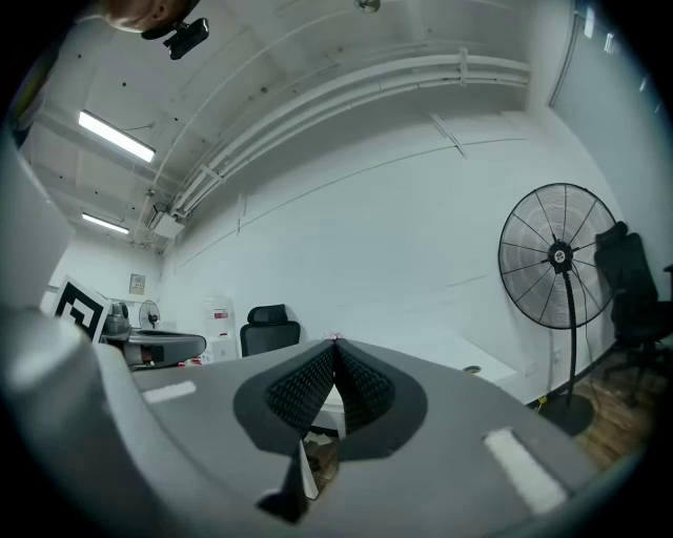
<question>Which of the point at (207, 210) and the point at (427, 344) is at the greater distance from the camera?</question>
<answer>The point at (207, 210).</answer>
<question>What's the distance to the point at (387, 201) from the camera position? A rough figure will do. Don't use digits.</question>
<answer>One hundred sixteen centimetres.</answer>
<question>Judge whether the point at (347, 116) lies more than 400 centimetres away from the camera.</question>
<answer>No.</answer>
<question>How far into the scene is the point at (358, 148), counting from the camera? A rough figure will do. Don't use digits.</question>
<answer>One hundred forty centimetres.</answer>
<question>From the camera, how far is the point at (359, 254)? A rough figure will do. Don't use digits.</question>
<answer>One hundred fifteen centimetres.</answer>
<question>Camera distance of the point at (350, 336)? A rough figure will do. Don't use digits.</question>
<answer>One hundred four centimetres.</answer>
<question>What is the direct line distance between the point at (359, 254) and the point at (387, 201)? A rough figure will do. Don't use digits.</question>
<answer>Forty-eight centimetres.</answer>
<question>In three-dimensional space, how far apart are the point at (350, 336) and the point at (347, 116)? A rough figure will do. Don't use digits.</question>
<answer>Two hundred forty-seven centimetres.</answer>
